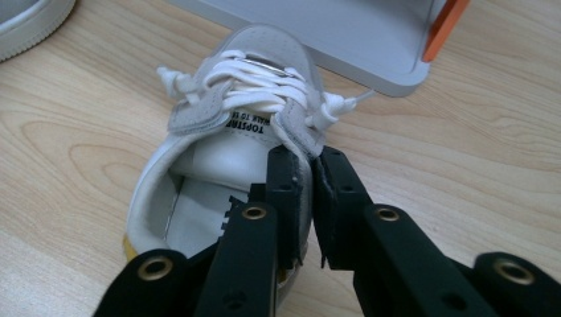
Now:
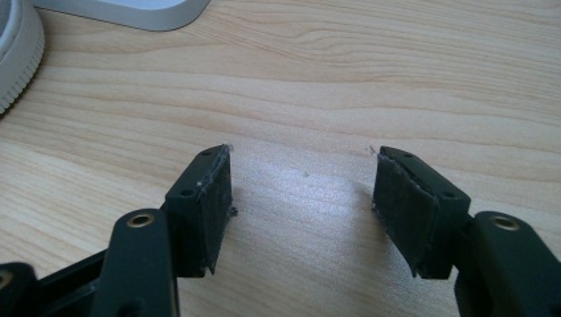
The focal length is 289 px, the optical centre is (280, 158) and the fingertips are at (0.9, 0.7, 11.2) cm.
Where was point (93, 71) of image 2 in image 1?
[353, 127]
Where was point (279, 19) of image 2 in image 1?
[477, 101]
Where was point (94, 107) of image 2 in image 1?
[366, 162]
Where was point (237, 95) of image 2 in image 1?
[463, 168]
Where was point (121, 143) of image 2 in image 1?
[393, 196]
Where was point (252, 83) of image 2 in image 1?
[471, 159]
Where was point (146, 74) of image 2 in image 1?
[394, 137]
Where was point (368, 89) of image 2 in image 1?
[550, 177]
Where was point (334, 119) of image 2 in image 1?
[531, 199]
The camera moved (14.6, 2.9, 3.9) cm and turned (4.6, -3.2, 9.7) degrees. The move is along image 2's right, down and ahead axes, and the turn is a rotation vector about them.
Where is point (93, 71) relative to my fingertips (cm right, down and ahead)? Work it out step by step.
Match in image 1: (353, 127)
Lens distortion: small
With the camera's turn undone = (353, 127) rotated by (-4.6, 3.2, -9.7) degrees = (365, 137)
Parallax in x = 365 - 93 = 272 px
Pixels from centre = 365 - 280 = 85 px
Depth = (focal length · move right - pixels from centre · move ahead) / parallax = (289 · 14.6 - 85 · 3.9) / 272 = (4219.4 - 331.5) / 272 = 3887.9 / 272 = 14.3 cm
Right of the camera = (x - centre x) · depth / focal length = (93 - 280) · 14.3 / 289 = -9.3 cm
Down from the camera = (y - centre y) · depth / focal length = (71 - 158) · 14.3 / 289 = -4.3 cm
From the fingertips = (right, down, depth) - fingertips = (-9.3, -4.3, 14.3) - (0.9, 0.7, 11.2) = (-10.2, -5.0, 3.1) cm
Between the fingers? no
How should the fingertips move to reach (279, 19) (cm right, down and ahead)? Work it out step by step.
Match in image 1: (477, 101)
Lens distortion: small
With the camera's turn undone = (477, 101) rotated by (-4.6, 3.2, -9.7) degrees = (487, 89)
Parallax in x = 487 - 279 = 208 px
Pixels from centre = 487 - 280 = 207 px
Depth = (focal length · move right - pixels from centre · move ahead) / parallax = (289 · 14.6 - 207 · 3.9) / 208 = (4219.4 - 807.3) / 208 = 3412.1 / 208 = 16.4 cm
Right of the camera = (x - centre x) · depth / focal length = (279 - 280) · 16.4 / 289 = -0.1 cm
Down from the camera = (y - centre y) · depth / focal length = (19 - 158) · 16.4 / 289 = -7.9 cm
From the fingertips = (right, down, depth) - fingertips = (-0.1, -7.9, 16.4) - (0.9, 0.7, 11.2) = (-1.0, -8.6, 5.2) cm
Between the fingers? no
